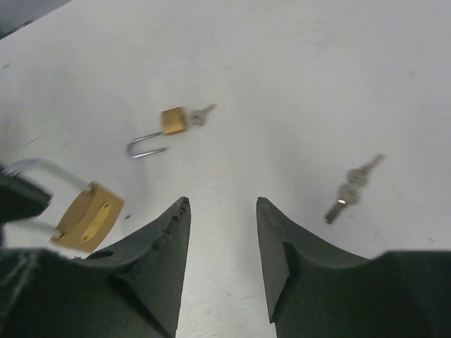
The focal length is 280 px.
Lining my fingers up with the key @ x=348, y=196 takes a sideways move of 123 mm to the right.
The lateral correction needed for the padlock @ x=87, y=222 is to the left.
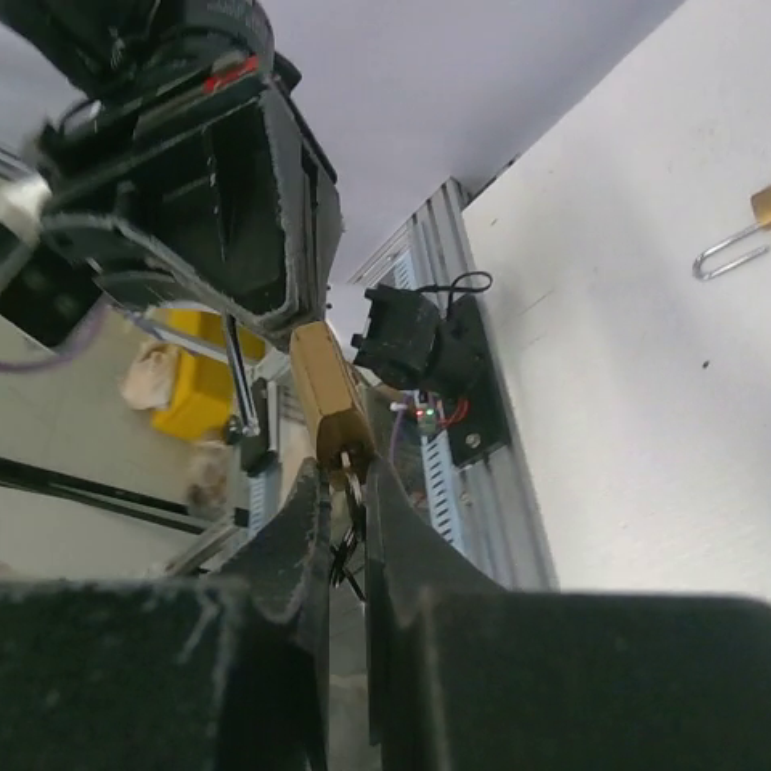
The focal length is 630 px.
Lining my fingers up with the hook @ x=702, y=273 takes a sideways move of 270 mm to the right.
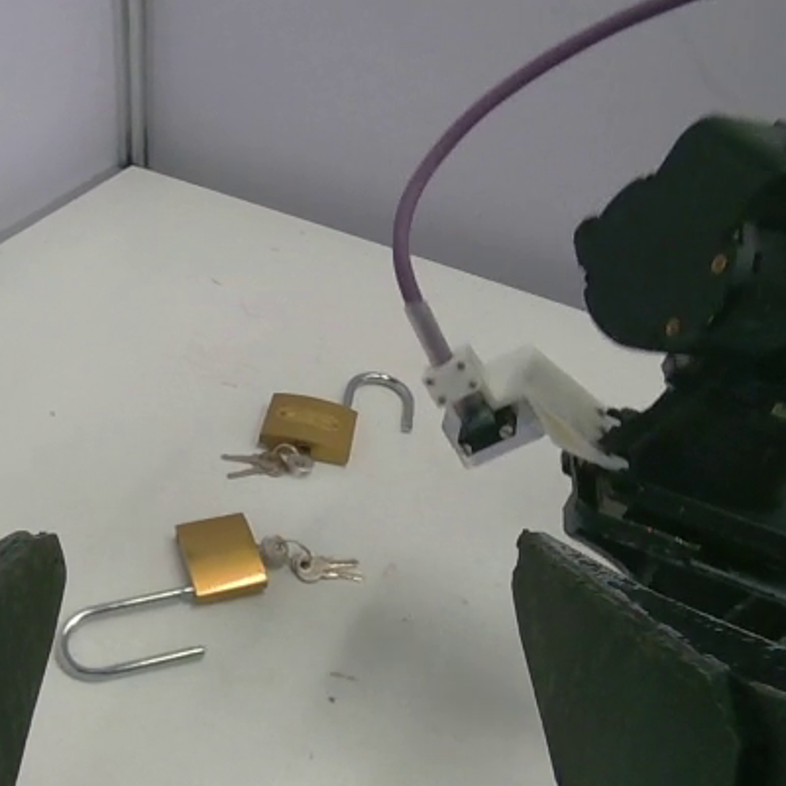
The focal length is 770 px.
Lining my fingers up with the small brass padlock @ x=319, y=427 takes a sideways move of 22 mm to the right.
